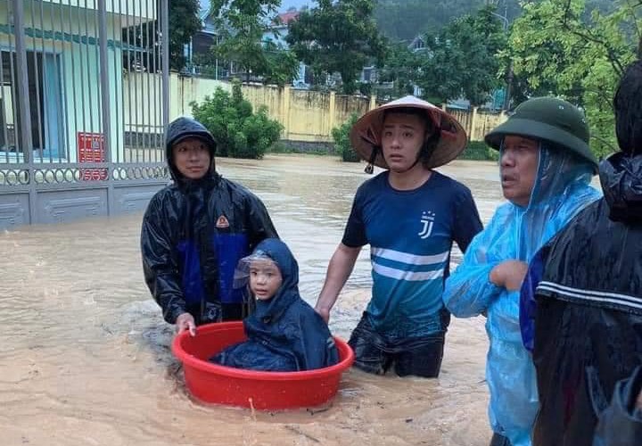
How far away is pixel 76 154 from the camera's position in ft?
29.5

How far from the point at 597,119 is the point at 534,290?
22.5ft

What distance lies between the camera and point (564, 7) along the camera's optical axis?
7.96 meters

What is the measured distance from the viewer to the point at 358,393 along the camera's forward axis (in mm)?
3457

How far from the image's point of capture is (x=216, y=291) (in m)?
3.77

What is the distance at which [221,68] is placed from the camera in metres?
36.6

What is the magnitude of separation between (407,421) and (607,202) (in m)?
2.19

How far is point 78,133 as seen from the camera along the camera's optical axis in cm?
891

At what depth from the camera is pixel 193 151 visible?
3.58 meters

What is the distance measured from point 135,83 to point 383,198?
23.9ft

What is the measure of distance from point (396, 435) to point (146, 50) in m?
8.29

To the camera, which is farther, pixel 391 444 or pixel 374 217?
pixel 374 217

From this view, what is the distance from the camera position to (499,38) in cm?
3509

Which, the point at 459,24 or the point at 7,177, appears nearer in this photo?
the point at 7,177

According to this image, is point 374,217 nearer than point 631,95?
No

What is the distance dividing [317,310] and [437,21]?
73281mm

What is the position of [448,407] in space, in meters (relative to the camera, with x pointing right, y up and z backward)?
(0.72, -1.04, -3.37)

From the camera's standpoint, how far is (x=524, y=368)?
214 centimetres

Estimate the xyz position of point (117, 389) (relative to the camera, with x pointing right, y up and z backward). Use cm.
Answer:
(-115, -94, -338)

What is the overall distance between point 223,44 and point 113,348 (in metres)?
25.7

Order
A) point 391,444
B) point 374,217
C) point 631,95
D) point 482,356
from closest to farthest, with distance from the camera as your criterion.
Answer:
1. point 631,95
2. point 391,444
3. point 374,217
4. point 482,356

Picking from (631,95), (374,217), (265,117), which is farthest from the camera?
(265,117)

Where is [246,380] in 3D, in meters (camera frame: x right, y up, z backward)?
(-0.37, -0.78, -2.94)
